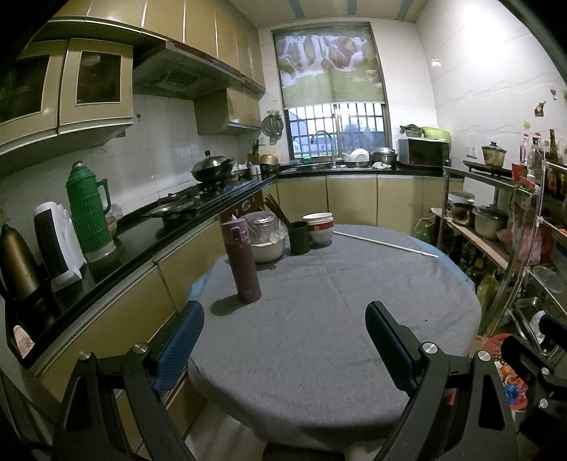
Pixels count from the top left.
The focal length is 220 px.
Q: distance camera the thin white rod at (385,244)
A) 120.3 centimetres
B) 76.9 centimetres
C) 188.3 centimetres
D) 294.7 centimetres
A: B)
Q: The purple flask at (243,260): more than 30 centimetres from the lens or not?
A) No
B) Yes
A: B)
Q: What distance separates the grey cloth at (319,319) from the camera?
A) 20.4 centimetres
B) 13.3 centimetres
C) 48.1 centimetres
D) 31.3 centimetres
A: C)
Q: Who's closer to the camera, the bagged pot at (264,235) or the surface at (211,190)?
A) the surface at (211,190)
B) the bagged pot at (264,235)
A: B)
Q: What distance is the surface at (463,247) from the camera at?
A) 206.7 centimetres
B) 427.1 centimetres
C) 100.0 centimetres
D) 48.4 centimetres
A: C)
Q: Work out how far the surface at (422,249) is from the camera's viewpoint.
A) 69.6 centimetres
B) 100.2 centimetres
A: A)
Q: Tell me how far it is between the thin white rod at (385,244) and the bagged pot at (264,235).
A) 91.1 centimetres
B) 46.0 centimetres
A: B)
